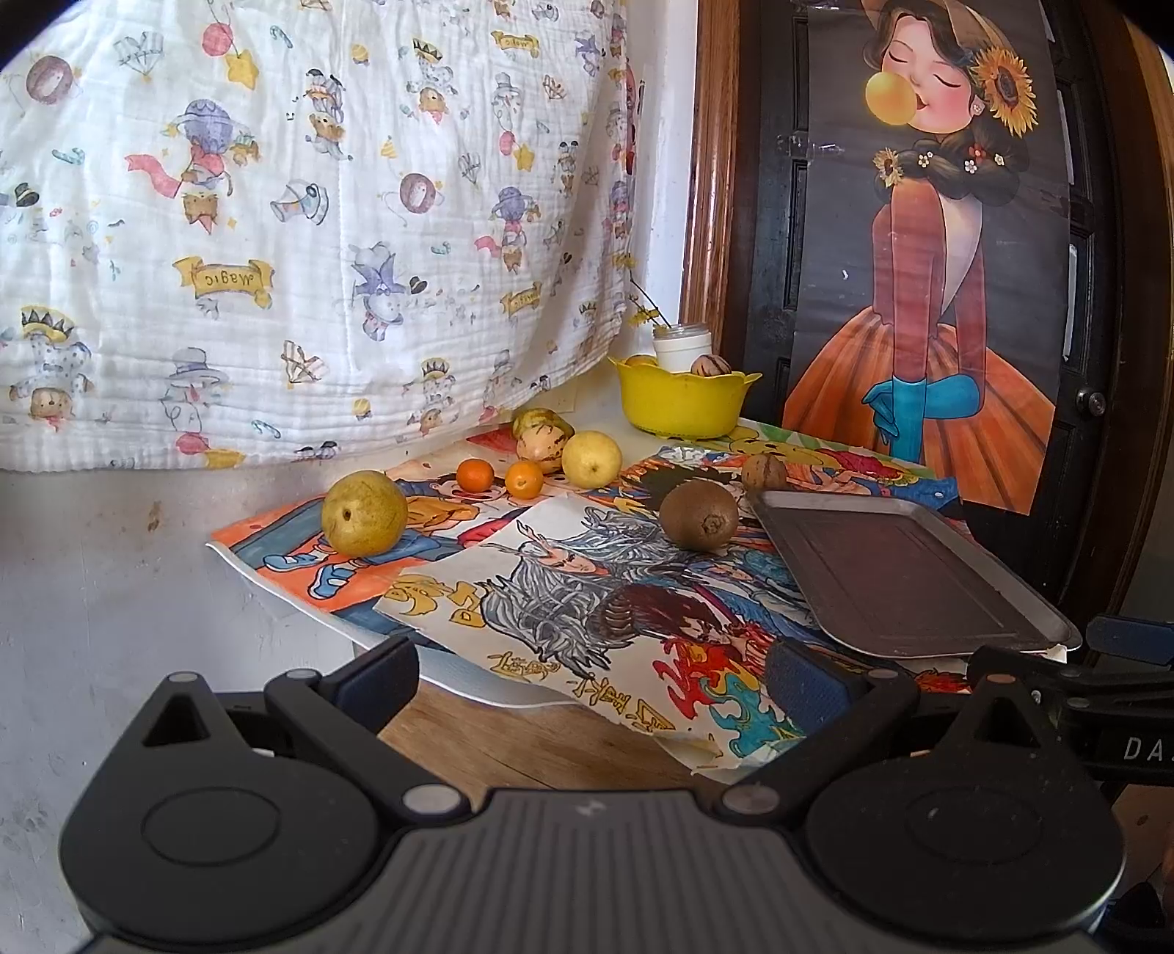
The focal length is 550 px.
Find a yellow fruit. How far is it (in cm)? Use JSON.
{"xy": [365, 508], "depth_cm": 29.4}
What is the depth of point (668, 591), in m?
0.302
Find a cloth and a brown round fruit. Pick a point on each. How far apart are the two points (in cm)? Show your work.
Cloth: pixel (287, 230), depth ≈ 28.0 cm
Brown round fruit: pixel (698, 511), depth ≈ 37.0 cm
Gap in the image plane ≈ 32.8 cm
Depth gap = 37.0 − 28.0 = 9.0 cm
Distance = √(gap in the image plane² + depth gap²) = √(32.8² + 9.0²) = 34.0 cm
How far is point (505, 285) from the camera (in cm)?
48.1
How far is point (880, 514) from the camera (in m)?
0.499
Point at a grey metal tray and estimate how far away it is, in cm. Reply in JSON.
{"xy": [890, 581], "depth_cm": 35.6}
